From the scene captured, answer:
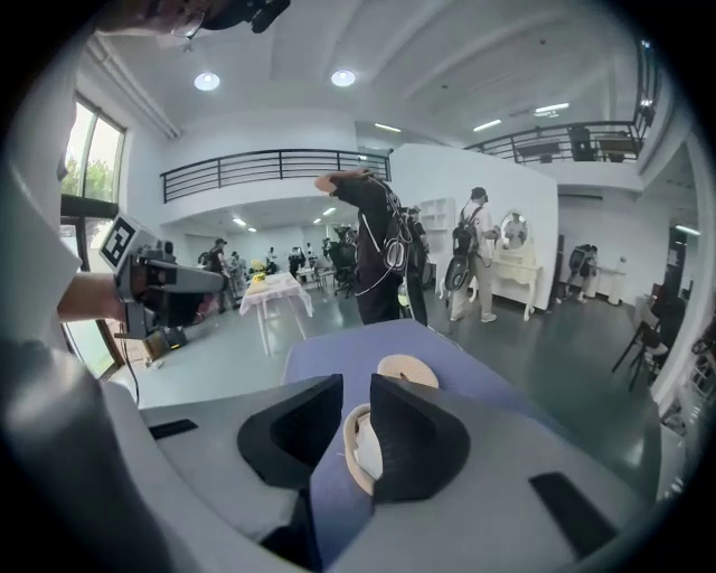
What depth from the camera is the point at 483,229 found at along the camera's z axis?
5.384ft

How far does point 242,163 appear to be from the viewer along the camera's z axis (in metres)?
2.793

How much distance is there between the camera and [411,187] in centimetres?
346.2

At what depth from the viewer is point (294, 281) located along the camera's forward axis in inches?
69.48

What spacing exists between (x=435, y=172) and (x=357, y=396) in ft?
12.867

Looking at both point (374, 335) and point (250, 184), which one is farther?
point (250, 184)

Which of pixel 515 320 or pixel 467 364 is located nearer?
pixel 467 364

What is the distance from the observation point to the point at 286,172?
325.5 cm

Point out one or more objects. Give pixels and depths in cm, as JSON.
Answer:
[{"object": "box", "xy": [356, 448], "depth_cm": 26.5}, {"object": "lid", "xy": [404, 368], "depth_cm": 52.1}]

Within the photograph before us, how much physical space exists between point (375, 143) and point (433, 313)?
533.7 cm

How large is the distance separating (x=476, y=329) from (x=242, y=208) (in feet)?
16.941

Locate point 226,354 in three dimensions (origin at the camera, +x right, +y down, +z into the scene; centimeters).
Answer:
(-176.4, 84.4, 185.1)

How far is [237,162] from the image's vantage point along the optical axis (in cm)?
273.9

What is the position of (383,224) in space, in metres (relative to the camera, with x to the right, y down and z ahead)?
(0.153, -0.413, 0.998)

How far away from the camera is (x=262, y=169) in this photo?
9.882 feet

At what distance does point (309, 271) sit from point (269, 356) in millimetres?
2579

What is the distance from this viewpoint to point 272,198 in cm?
325.3

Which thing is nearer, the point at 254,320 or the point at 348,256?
the point at 254,320
